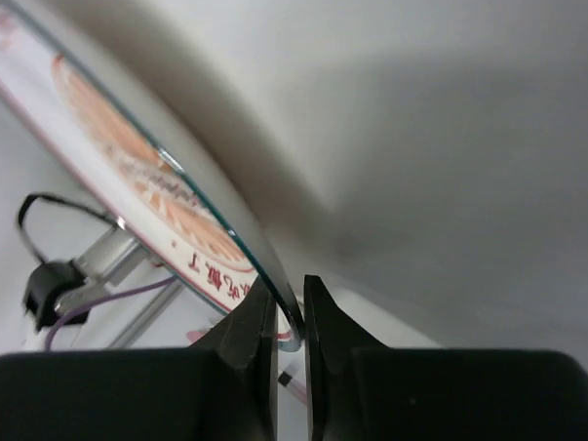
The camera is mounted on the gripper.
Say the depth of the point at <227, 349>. about 75 mm
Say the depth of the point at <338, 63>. about 65 mm
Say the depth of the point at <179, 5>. about 81 mm
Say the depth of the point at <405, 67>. about 57 mm
